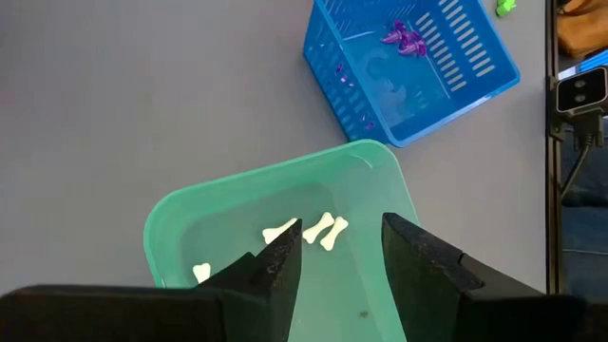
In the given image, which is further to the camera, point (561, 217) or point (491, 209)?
point (561, 217)

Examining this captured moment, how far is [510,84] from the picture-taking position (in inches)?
9.59

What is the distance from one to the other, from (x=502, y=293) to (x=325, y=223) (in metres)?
0.166

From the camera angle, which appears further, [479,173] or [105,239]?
[479,173]

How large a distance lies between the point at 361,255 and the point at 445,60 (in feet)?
0.646

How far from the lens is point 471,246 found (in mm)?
273

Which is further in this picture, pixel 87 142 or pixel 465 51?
pixel 465 51

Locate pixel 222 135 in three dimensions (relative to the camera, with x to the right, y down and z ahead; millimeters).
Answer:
(-56, -26, 206)

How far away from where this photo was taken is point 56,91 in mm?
173

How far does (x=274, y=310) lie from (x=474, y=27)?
0.945 feet

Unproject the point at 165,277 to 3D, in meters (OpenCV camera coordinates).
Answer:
(-0.079, 0.058, 0.171)

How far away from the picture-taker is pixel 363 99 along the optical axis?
0.189 meters

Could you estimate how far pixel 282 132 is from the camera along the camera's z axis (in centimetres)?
22.4

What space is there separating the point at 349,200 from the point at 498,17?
1.058 feet

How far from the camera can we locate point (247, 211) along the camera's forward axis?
0.659ft

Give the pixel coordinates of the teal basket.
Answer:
(180, 214)

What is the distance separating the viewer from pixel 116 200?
174 mm

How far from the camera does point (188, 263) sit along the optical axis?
18.2 cm
